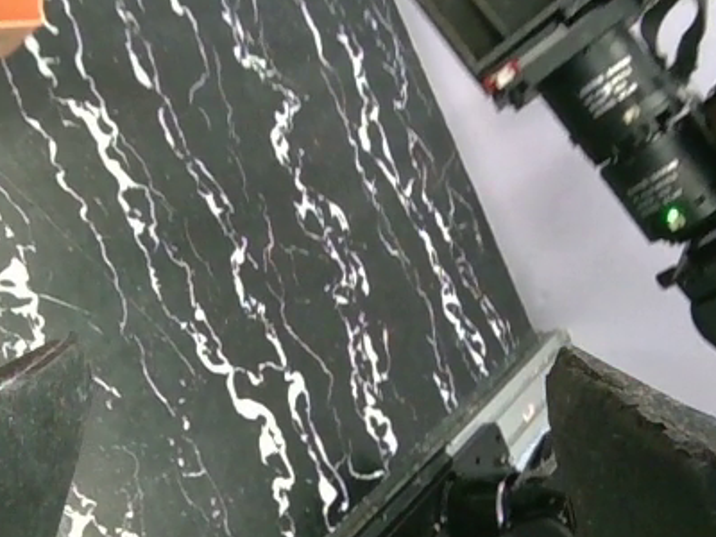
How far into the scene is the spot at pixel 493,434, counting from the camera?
0.707 metres

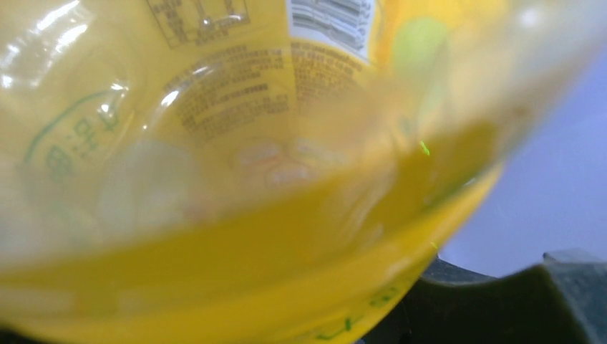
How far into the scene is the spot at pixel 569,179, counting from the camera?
0.550 metres

